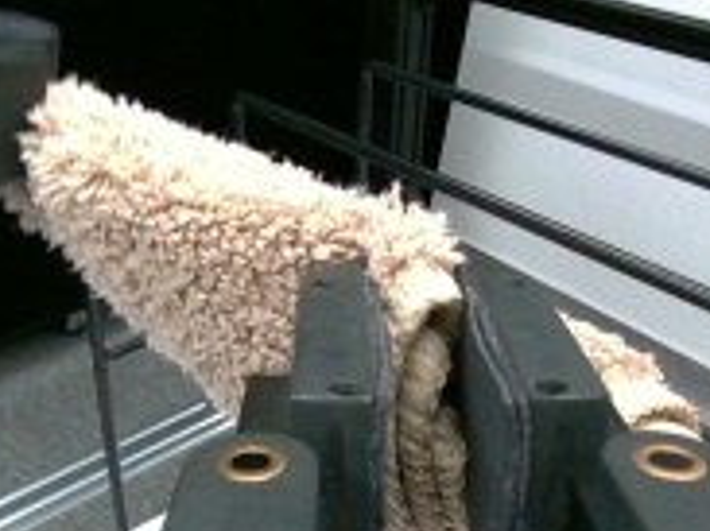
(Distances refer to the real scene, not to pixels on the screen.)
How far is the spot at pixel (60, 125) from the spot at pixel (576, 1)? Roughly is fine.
around 1060 mm
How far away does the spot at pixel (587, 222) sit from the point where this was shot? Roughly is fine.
around 1556 mm
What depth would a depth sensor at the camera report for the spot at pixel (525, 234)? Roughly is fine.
around 1674 mm
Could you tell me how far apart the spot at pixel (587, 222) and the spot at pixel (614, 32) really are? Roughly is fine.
around 546 mm
